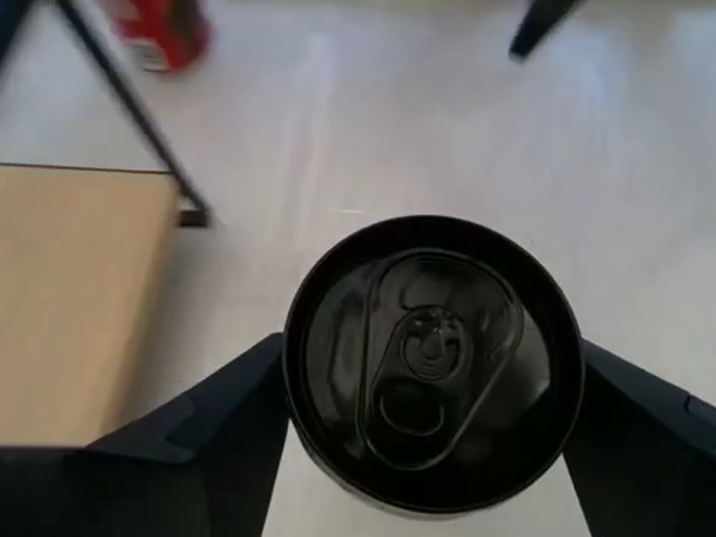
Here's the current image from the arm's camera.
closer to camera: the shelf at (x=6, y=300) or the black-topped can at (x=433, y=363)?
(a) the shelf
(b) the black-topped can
(b)
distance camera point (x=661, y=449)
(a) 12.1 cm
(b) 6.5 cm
(b)
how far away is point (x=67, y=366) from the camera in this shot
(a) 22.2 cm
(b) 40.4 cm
(a)
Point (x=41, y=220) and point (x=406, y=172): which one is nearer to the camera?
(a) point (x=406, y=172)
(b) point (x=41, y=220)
(b)
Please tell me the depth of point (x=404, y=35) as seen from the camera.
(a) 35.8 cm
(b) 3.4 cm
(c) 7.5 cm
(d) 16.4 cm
(a)
